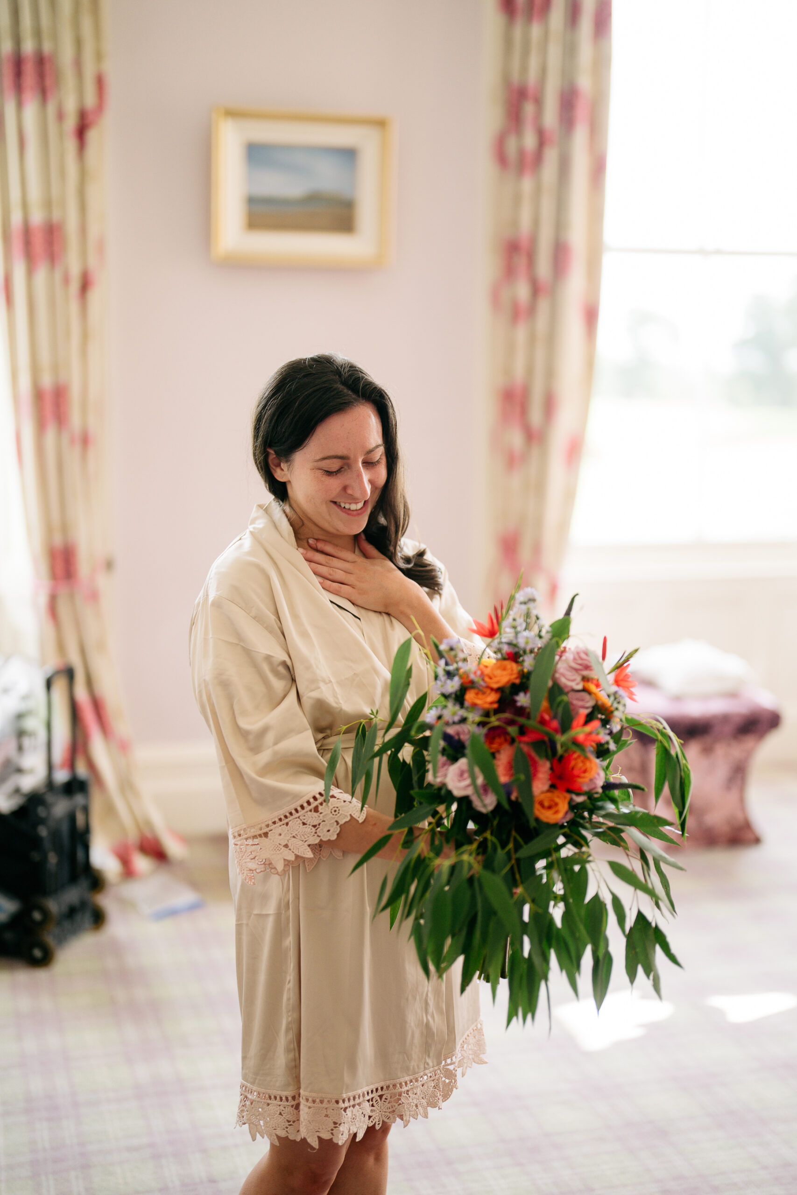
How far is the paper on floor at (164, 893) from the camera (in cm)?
348.8
